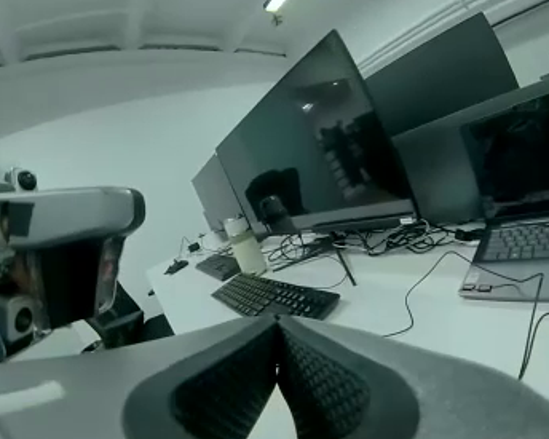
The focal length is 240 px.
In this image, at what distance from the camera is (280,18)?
2.41m

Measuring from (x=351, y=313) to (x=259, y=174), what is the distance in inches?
17.90

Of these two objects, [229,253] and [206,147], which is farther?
[206,147]

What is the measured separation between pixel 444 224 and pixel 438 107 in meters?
0.32

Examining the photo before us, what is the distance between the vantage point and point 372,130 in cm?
36.6

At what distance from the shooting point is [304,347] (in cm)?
9.3

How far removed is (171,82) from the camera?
260.9 centimetres

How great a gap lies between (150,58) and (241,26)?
1311 millimetres

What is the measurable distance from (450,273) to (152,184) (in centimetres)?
264.7

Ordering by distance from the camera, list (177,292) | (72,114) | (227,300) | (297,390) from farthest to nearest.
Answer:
(72,114) > (177,292) > (227,300) > (297,390)

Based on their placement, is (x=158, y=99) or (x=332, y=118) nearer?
(x=332, y=118)

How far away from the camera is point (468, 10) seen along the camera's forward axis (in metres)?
1.56

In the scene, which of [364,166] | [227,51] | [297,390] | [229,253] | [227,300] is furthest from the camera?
[227,51]

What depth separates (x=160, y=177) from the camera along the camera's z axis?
2.46m

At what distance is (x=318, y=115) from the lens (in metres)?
0.43

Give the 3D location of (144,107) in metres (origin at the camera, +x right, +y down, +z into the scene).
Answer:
(-1.513, -1.269, 2.421)

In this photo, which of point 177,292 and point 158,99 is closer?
point 177,292

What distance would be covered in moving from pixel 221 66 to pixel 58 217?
366.5 centimetres

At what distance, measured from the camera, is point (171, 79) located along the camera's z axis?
2.61m

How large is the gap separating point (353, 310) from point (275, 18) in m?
3.27

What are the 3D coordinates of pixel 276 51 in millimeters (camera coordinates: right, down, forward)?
(33, -2815, 3516)

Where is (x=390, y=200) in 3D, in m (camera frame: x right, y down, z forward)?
(0.205, -0.032, 0.402)

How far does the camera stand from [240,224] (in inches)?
29.95
